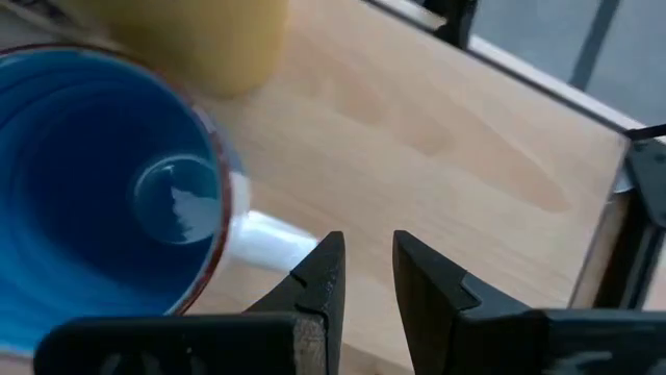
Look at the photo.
Distance from the claw tips to the blue mug seen at (99, 198) is estimated at 5.6 inches.
